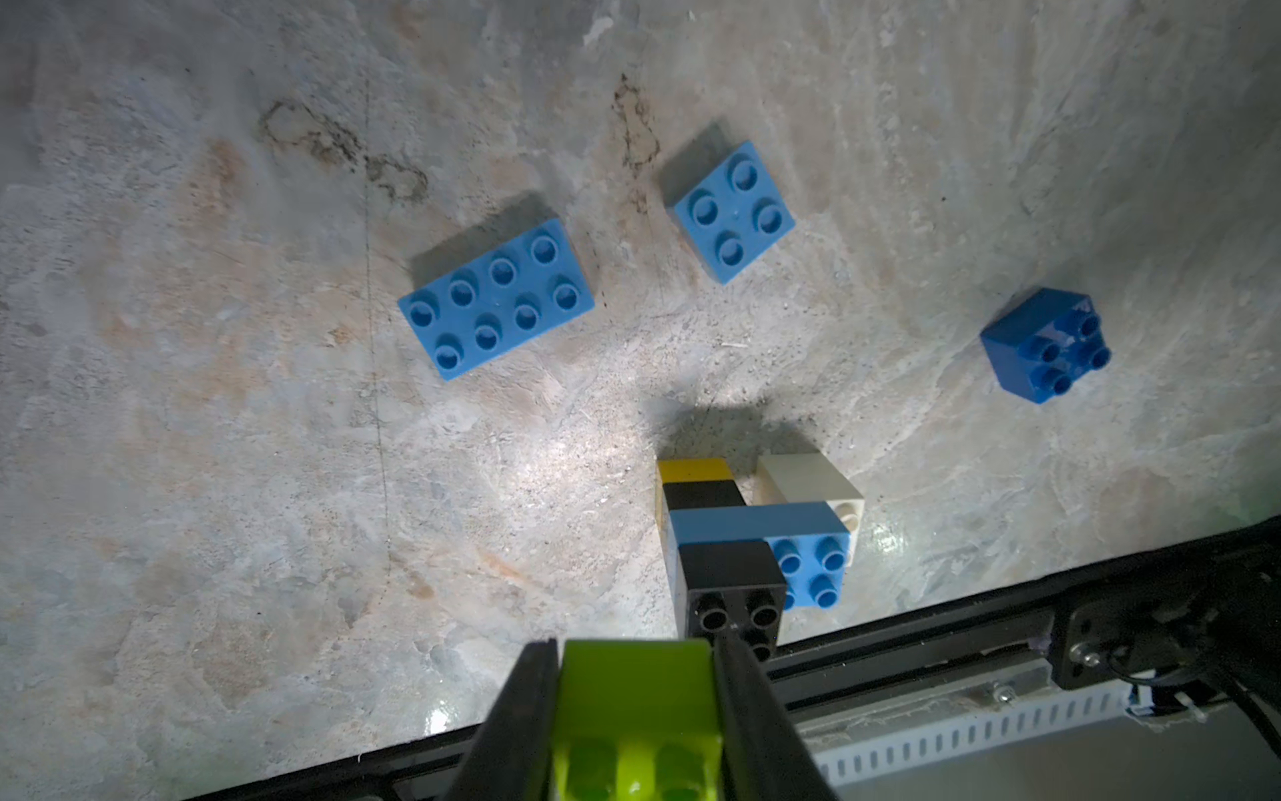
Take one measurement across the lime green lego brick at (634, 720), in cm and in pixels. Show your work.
True size ≈ 2.8 cm
Edges: (554, 720), (719, 720)
Size in the image = 719 − 554 = 165 px
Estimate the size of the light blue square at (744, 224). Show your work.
True size ≈ 3.1 cm
Edges: (706, 178), (766, 250)
Size in the image = √((766 − 706)² + (250 − 178)²) = 94 px
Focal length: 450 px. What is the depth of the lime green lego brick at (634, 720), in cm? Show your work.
Depth = focal length × true size / size in the image = 450 × 2.8 / 165 = 7.6 cm
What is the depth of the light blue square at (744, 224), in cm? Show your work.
Depth = focal length × true size / size in the image = 450 × 3.1 / 94 = 14.8 cm
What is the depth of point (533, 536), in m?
0.220
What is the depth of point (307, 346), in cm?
18.0
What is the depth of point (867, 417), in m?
0.209
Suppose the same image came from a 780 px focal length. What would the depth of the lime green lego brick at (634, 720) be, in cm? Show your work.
Depth = focal length × true size / size in the image = 780 × 2.8 / 165 = 13.2 cm
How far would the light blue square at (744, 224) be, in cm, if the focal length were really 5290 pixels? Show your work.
Depth = focal length × true size / size in the image = 5290 × 3.1 / 94 = 174.5 cm
